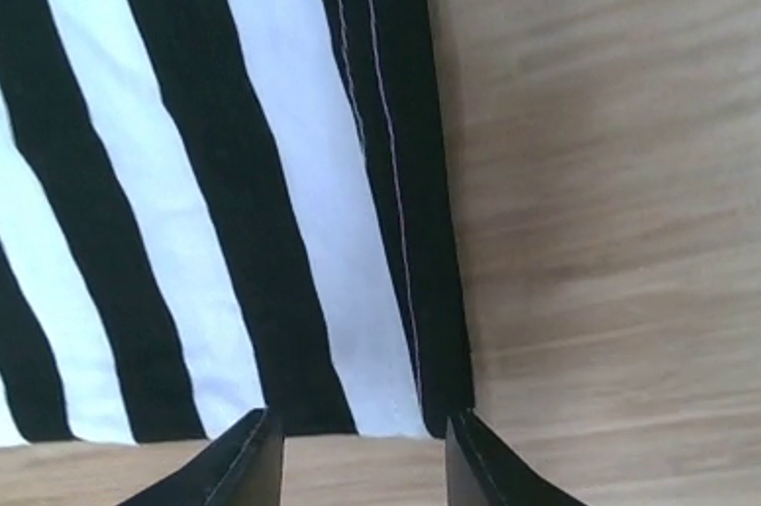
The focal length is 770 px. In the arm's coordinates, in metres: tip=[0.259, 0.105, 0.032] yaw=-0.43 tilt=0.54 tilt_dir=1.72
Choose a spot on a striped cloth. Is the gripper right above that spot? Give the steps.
Striped cloth: at (93, 155)
Where the gripper would land: (390, 381)
Gap right in the image: about -0.066 m
Gap up in the image: about 0.045 m
Image right, in the arm's axes = (cos(yaw), sin(yaw)) = (cos(-0.43), sin(-0.43)) = (0.909, -0.417)
Image up, in the arm's axes = (-sin(yaw), cos(yaw)) = (0.417, 0.909)
Move = gap right * image right + gap up * image up = -0.066 * (0.909, -0.417) + 0.045 * (0.417, 0.909) = (-0.041, 0.068) m
Goal = tip + move = (0.259, 0.105) + (-0.041, 0.068) = (0.218, 0.173) m
Distance to move = sqrt((-0.041)^2 + 0.068^2) = 0.079 m
Lined up (within 0.02 m)? 0.079 >= 0.02, so no
